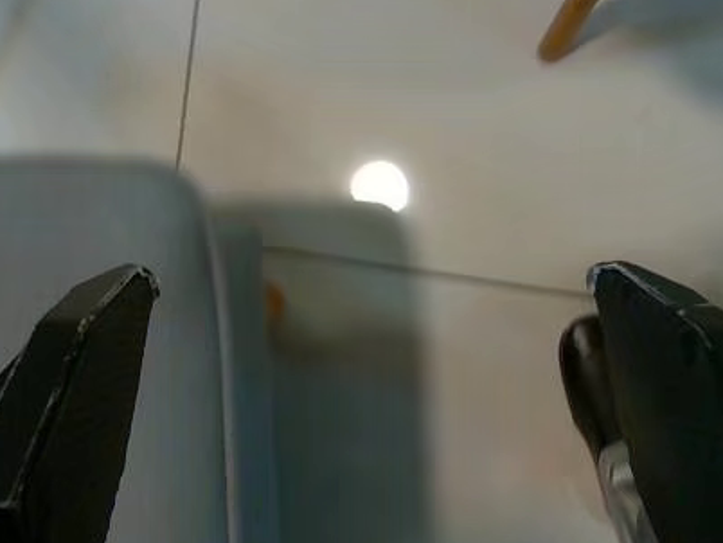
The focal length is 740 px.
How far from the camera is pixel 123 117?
2.732 ft

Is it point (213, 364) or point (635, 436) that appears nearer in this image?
point (635, 436)

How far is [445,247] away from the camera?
76.1 centimetres

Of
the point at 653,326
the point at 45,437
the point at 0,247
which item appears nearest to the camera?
the point at 45,437

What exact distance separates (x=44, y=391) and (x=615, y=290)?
78mm

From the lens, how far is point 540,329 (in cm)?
73.9

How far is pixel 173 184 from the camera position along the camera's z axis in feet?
1.26

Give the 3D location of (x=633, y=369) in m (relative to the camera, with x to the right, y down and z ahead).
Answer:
(0.037, 0.013, 0.103)

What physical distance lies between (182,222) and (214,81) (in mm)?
476

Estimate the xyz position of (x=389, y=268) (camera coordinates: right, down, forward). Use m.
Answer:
(0.028, -0.003, 0.779)

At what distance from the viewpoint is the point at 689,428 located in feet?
0.28

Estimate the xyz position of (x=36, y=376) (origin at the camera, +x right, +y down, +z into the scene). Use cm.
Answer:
(-3.5, 1.1, 7.8)

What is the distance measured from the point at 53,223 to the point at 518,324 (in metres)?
0.49

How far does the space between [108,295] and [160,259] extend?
0.967 ft

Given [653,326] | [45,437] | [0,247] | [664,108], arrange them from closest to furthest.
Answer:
1. [45,437]
2. [653,326]
3. [0,247]
4. [664,108]

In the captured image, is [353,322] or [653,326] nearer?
[653,326]

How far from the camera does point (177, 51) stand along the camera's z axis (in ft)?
2.68

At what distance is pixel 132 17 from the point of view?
82.2 centimetres

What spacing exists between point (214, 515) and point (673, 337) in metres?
0.34

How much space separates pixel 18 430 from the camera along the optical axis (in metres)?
0.07

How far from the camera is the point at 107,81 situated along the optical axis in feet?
2.73

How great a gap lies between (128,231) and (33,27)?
601 millimetres

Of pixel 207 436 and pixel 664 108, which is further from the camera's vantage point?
pixel 664 108
